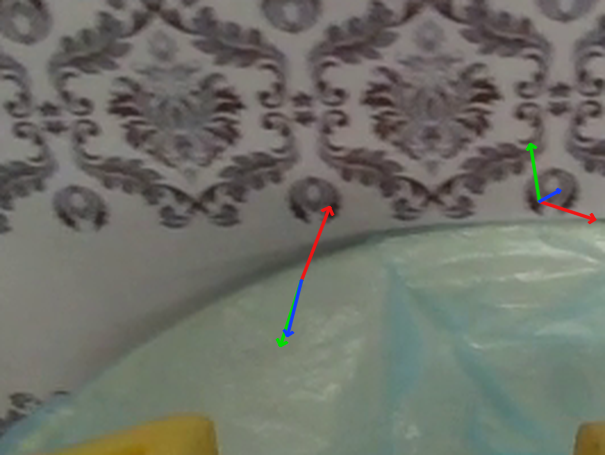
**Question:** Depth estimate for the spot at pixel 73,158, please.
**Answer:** about 0.224 meters

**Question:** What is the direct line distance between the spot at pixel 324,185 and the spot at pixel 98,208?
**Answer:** about 0.058 meters

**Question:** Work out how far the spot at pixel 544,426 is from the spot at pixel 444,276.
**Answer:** about 0.056 meters

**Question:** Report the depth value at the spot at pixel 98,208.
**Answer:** about 0.234 meters

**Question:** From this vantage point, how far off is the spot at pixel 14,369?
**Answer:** about 0.278 meters

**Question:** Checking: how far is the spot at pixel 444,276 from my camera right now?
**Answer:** about 0.225 meters

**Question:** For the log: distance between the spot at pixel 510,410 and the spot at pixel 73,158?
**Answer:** about 0.132 meters

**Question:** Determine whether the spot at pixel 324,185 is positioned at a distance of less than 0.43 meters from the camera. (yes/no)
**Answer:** yes

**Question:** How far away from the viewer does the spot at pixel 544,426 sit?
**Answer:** about 0.247 meters

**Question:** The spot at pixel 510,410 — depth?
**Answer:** about 0.244 meters

